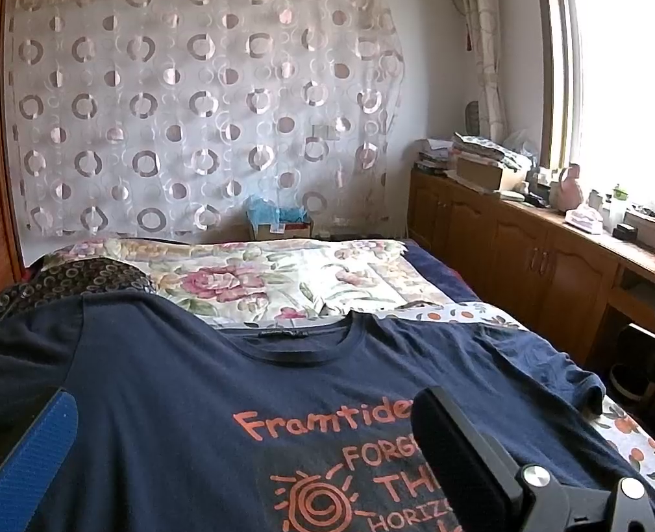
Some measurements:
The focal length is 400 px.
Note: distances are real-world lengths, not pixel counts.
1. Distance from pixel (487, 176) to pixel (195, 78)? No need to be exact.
1.5 m.
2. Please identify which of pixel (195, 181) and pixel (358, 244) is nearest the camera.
Pixel (358, 244).
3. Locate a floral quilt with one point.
(285, 286)
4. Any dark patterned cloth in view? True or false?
True.
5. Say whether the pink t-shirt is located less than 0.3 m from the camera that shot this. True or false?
Pink t-shirt not found.
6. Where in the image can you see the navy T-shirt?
(187, 429)
